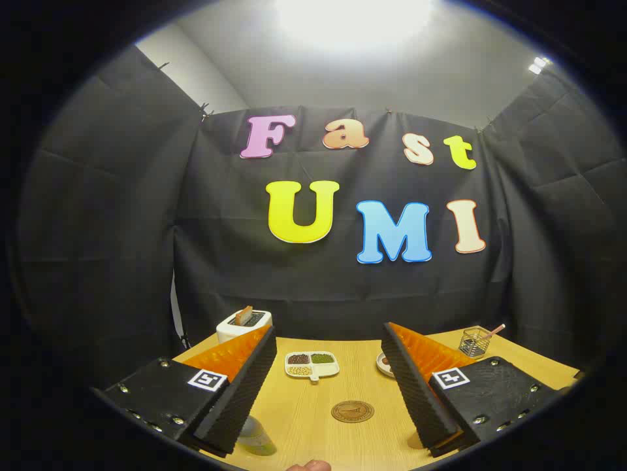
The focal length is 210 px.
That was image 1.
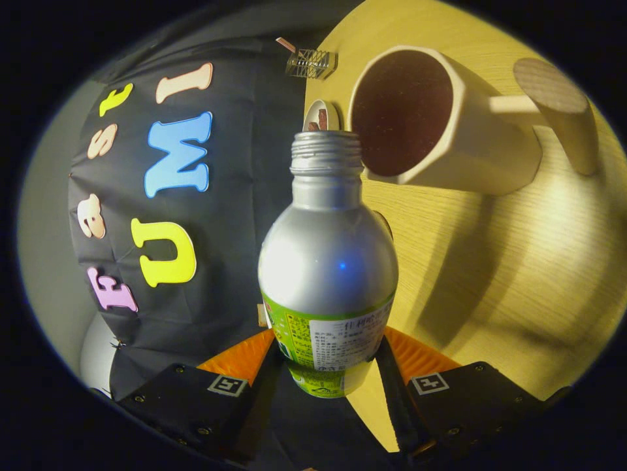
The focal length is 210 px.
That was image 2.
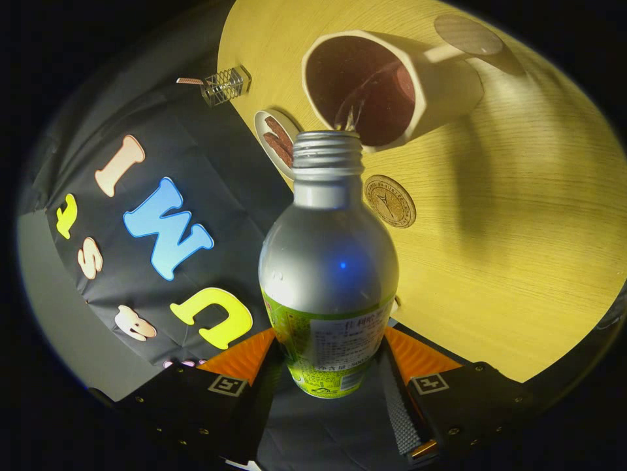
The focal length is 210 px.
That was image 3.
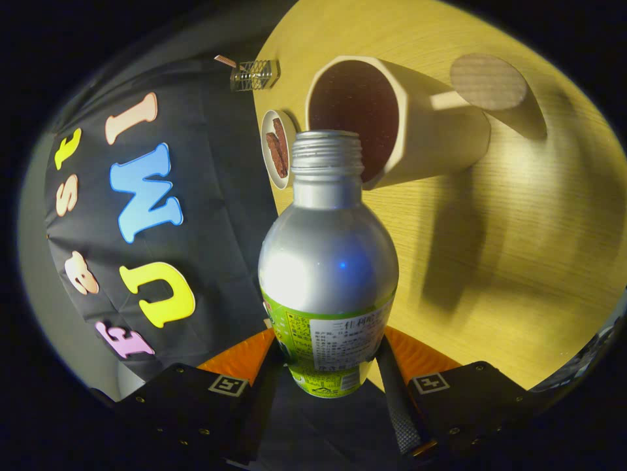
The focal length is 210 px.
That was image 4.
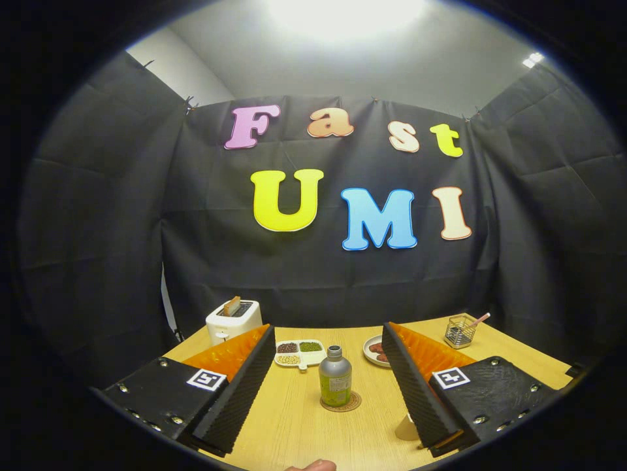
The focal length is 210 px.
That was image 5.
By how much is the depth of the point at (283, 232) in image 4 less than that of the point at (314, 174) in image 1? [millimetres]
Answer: 847
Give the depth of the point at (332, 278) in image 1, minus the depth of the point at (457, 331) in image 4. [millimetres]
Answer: 642
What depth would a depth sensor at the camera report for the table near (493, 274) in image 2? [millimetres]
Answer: 133
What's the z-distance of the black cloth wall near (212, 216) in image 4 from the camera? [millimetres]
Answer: 695
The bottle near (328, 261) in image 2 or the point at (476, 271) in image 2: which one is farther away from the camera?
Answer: point at (476, 271) in image 2
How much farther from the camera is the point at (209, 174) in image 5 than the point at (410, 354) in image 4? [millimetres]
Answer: 781
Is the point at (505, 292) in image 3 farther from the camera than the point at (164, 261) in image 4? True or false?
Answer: false
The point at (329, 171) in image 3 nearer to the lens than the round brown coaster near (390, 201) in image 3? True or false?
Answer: true
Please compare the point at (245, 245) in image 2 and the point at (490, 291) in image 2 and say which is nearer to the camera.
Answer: point at (490, 291) in image 2
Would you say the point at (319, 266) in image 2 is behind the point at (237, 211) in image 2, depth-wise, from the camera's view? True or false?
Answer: false
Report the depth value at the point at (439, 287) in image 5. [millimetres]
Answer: 841
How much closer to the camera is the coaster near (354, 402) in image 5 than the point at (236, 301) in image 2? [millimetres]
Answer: 489
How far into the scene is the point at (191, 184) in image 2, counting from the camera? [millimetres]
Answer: 681
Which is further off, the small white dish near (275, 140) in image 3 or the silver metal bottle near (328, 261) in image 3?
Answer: small white dish
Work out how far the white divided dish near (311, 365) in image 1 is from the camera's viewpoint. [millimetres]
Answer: 523
